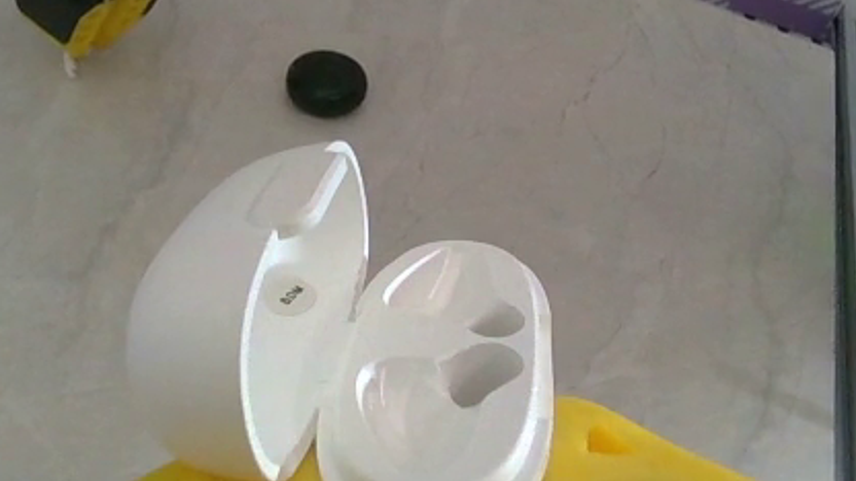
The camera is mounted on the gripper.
For reaching the open case at 439,420, does the small black disc go up or down in the picture?
Down.
In comparison to the small black disc, how is the open case at 439,420 placed relative to the camera: closer or farther?
Closer.
With the gripper camera view in mind, would the small black disc be wider than 9 centimeters? True or false?
False.
